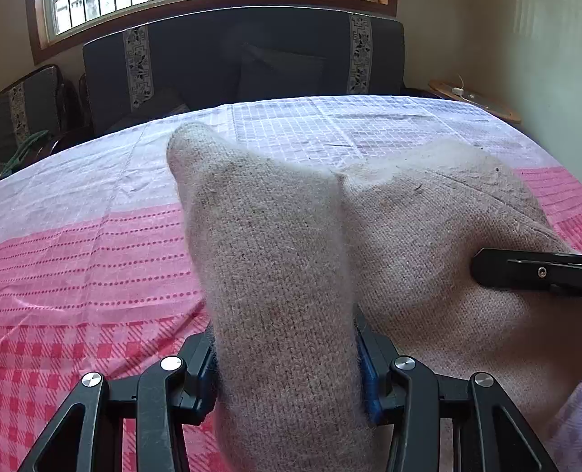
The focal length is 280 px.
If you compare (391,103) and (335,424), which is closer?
(335,424)

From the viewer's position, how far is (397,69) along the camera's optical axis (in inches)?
45.58

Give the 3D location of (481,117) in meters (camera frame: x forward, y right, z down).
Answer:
(0.544, 0.491, -0.304)

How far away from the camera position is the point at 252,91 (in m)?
1.030

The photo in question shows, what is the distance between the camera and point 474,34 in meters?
1.146

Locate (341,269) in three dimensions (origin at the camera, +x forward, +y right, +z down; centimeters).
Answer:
(10.8, 2.0, 1.3)

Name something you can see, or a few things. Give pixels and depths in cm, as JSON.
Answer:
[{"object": "small beige knit sweater", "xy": [285, 274], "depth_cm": 9.7}]

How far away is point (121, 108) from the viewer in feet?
3.214

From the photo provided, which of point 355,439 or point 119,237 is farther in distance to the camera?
point 119,237

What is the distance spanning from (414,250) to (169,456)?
0.458 feet

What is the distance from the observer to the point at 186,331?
0.171 metres

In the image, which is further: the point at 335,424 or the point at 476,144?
the point at 476,144

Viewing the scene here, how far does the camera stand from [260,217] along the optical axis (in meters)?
0.108

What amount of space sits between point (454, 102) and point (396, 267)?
710 millimetres

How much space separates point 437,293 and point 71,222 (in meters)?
0.354

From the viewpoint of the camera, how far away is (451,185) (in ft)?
0.484

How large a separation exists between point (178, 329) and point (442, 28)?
6.387 feet

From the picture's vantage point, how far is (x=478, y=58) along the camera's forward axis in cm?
121.6
